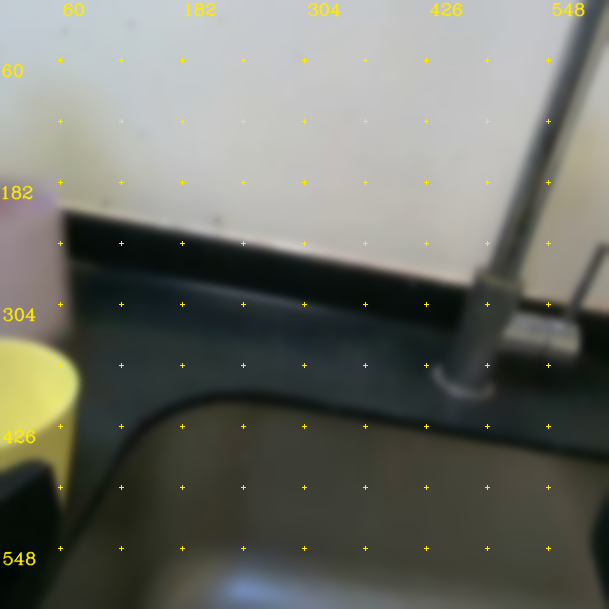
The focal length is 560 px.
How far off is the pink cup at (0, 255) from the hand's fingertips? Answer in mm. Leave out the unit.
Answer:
300
